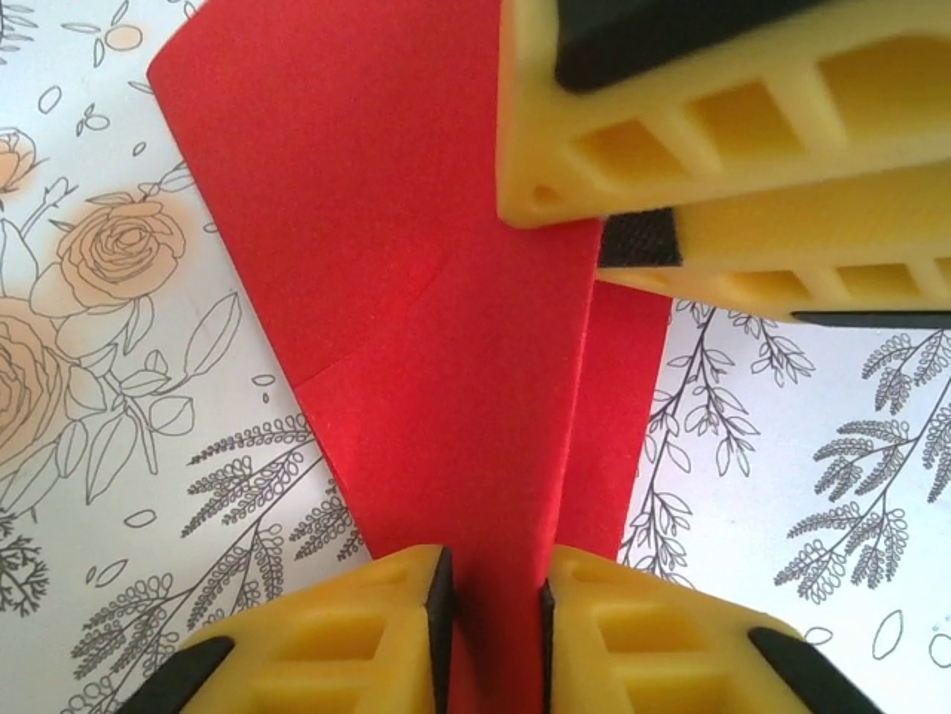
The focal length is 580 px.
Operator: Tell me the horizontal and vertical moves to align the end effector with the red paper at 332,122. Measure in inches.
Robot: left: 1.4, up: 2.5
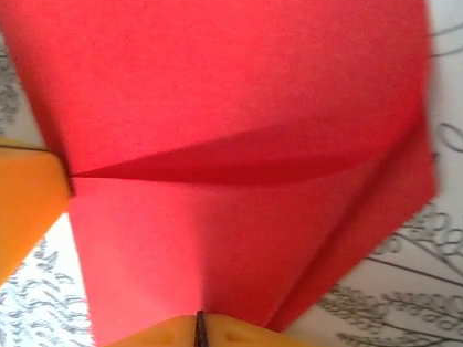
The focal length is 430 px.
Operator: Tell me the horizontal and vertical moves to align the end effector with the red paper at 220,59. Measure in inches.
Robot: right: 0.1, up: 2.3
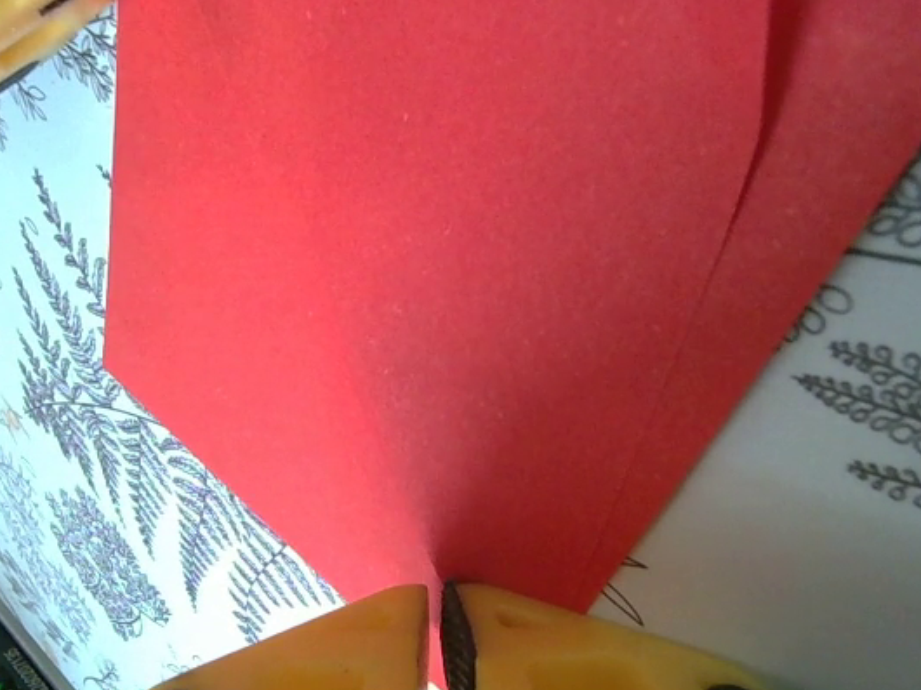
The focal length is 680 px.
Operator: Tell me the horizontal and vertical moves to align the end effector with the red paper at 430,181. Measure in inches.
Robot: left: 0.1, up: 2.3
